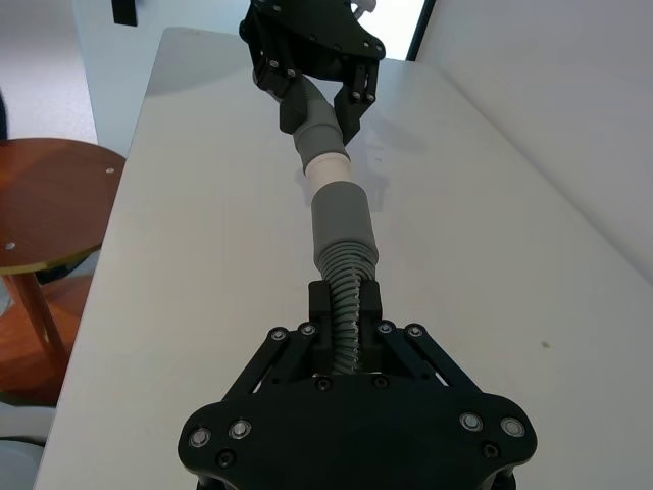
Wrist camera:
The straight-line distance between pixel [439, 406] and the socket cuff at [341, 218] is 0.10 metres.
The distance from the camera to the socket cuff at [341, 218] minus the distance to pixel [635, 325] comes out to -0.15 metres.
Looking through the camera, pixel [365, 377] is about 0.12 metres away.
